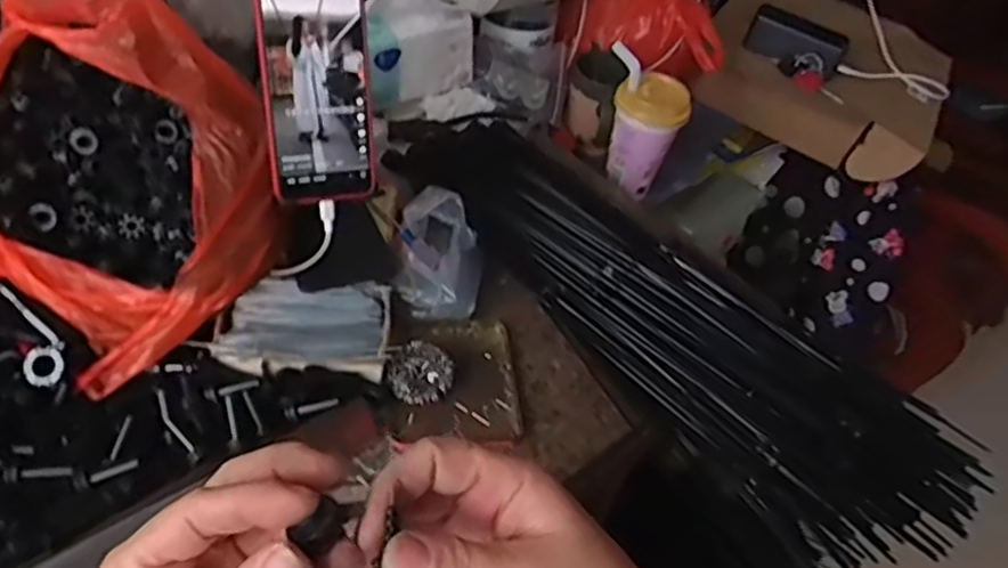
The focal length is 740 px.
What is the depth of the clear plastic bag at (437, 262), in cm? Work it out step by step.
Edge pixels: (447, 189), (431, 321)
True span ≈ 11.7 cm
Span in the image = sqrt((447 - 431)^2 + (321 - 189)^2) = 133 px
Depth = focal length * true span / span in the image = 740 * 11.7 / 133 = 65.1 cm
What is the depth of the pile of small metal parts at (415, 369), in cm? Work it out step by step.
Edge pixels: (383, 373), (454, 373)
True span ≈ 5.6 cm
Span in the image = 454 - 383 = 71 px
Depth = focal length * true span / span in the image = 740 * 5.6 / 71 = 58.4 cm
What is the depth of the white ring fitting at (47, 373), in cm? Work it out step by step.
Edge pixels: (22, 366), (65, 366)
True span ≈ 2.7 cm
Span in the image = 65 - 22 = 43 px
Depth = focal length * true span / span in the image = 740 * 2.7 / 43 = 46.5 cm
